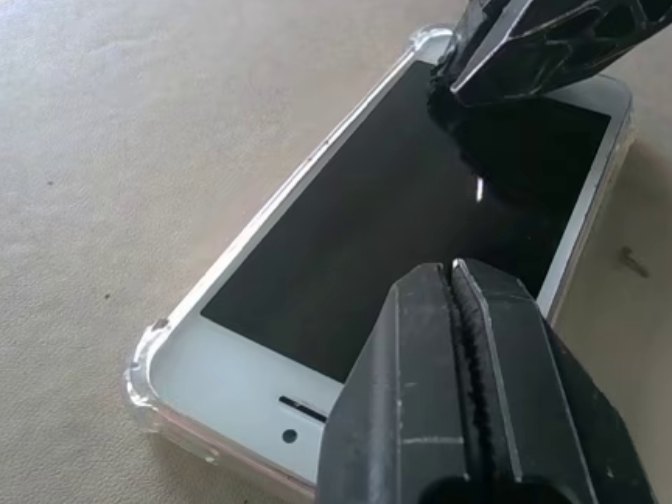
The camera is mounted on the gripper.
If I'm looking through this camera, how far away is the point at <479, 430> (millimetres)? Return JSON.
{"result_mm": 60}
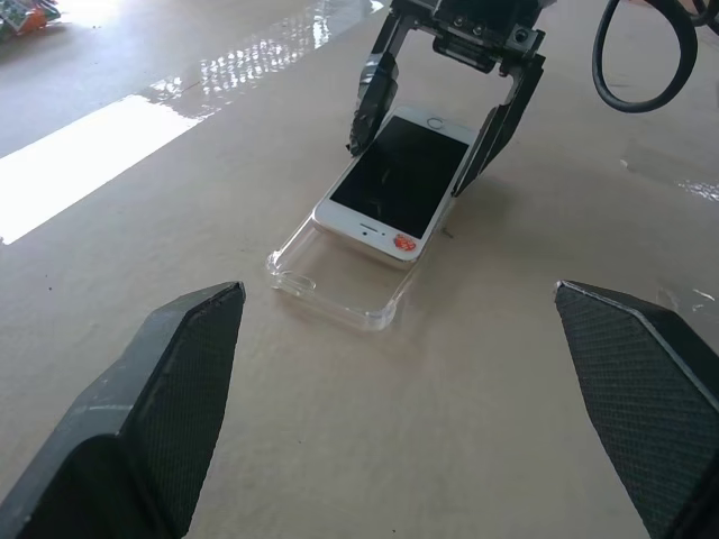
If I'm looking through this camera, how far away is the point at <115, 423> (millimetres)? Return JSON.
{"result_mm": 56}
